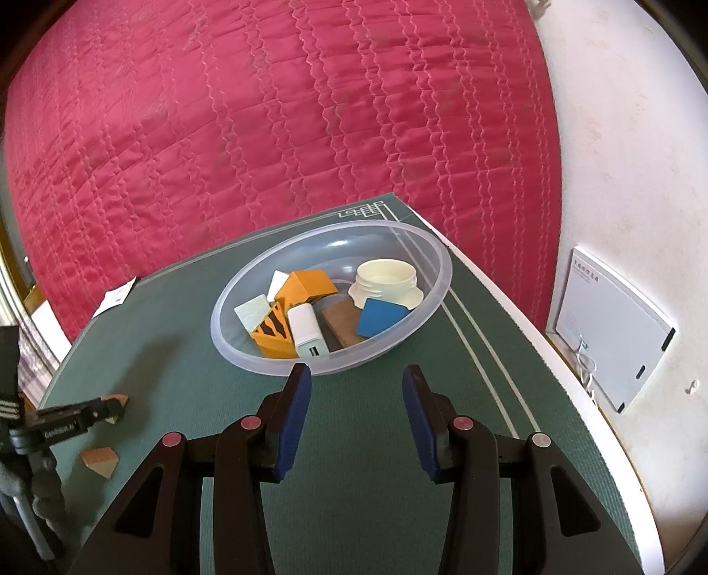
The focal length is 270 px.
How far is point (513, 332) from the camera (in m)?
0.180
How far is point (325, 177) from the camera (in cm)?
49.6
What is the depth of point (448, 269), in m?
0.206
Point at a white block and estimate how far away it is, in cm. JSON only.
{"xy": [252, 312], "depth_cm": 23.5}
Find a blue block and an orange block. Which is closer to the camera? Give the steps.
Blue block: at (379, 314), depth ≈ 19.1 cm
Orange block: at (303, 286), depth ≈ 23.4 cm
Depths: 19.1 < 23.4
Answer: blue block
